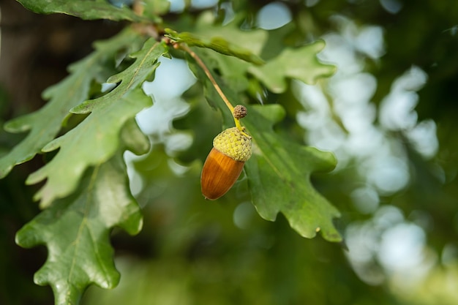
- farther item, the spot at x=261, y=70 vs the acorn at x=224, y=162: the spot at x=261, y=70
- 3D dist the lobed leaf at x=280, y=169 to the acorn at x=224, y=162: 3 cm
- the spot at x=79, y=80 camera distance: 37 cm
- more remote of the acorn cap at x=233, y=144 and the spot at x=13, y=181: the spot at x=13, y=181
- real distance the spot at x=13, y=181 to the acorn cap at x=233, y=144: 17 cm
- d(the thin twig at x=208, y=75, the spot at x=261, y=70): 6 cm
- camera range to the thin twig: 34 cm
